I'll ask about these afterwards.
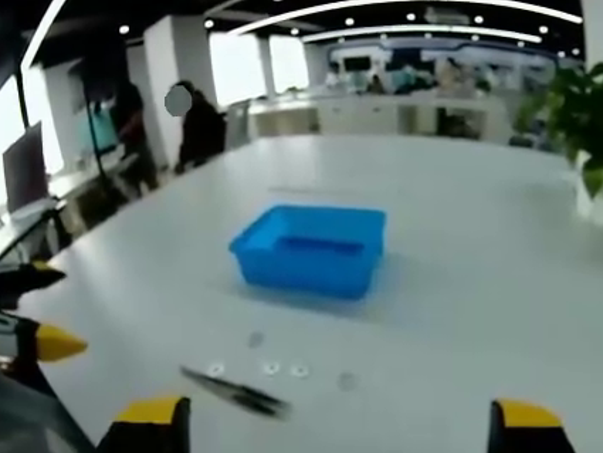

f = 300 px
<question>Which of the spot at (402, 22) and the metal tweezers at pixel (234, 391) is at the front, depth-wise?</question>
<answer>the metal tweezers at pixel (234, 391)</answer>
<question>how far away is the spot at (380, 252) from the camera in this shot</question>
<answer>roughly 15.1 in</answer>
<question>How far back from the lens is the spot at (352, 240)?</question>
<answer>roughly 16.0 in</answer>
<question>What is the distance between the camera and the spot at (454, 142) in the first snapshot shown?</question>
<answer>roughly 34.3 in</answer>
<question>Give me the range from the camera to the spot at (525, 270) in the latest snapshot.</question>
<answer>roughly 11.9 in</answer>
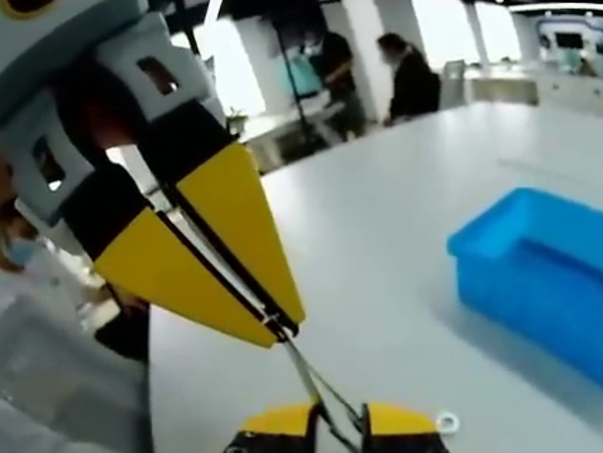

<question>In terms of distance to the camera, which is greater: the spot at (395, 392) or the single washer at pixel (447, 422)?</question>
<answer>the spot at (395, 392)</answer>
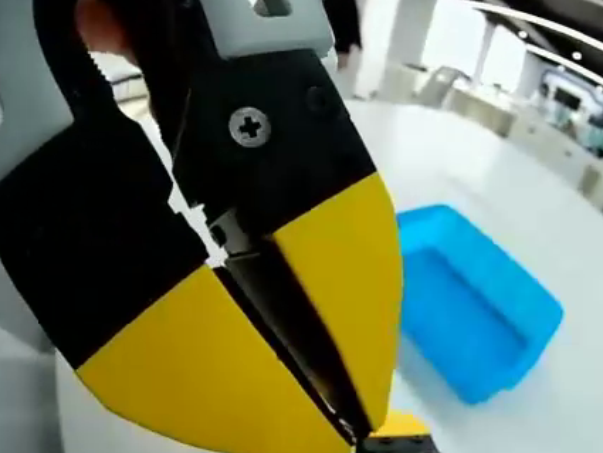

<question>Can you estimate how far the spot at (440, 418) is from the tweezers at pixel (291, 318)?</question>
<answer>roughly 7.4 in</answer>
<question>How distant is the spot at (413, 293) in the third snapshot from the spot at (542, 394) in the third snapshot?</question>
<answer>roughly 6.4 in</answer>
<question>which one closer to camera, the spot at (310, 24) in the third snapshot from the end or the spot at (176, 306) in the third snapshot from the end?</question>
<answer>the spot at (176, 306) in the third snapshot from the end</answer>
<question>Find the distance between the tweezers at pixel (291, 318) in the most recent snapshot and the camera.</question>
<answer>roughly 2.1 in</answer>
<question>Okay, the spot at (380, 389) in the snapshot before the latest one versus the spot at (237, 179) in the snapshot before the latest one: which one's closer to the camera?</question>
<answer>the spot at (237, 179) in the snapshot before the latest one</answer>
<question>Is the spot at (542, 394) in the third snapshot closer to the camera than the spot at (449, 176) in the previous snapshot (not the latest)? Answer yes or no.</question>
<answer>yes</answer>
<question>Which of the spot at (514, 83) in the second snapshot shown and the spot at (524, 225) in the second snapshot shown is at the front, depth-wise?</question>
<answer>the spot at (524, 225) in the second snapshot shown</answer>
